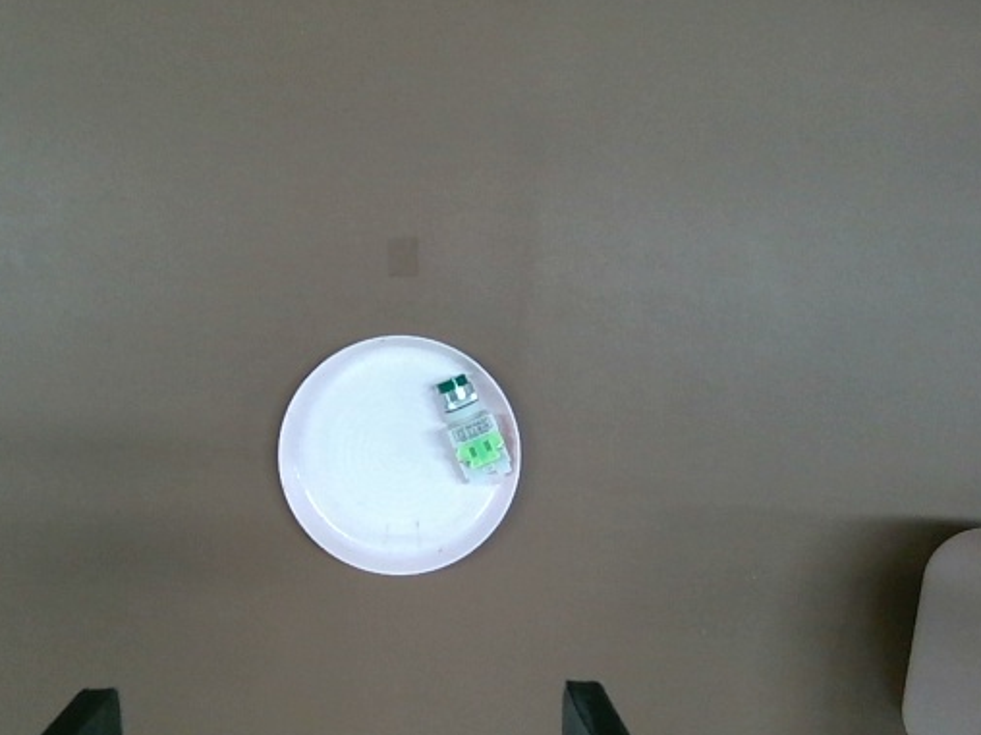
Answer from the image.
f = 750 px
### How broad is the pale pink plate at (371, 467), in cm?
Approx. 18.6 centimetres.

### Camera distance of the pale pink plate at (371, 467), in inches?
Approx. 23.0 inches.

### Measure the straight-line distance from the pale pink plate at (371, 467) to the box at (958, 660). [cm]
Approx. 44.8 centimetres.

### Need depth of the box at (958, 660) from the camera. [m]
Approx. 0.534 metres.

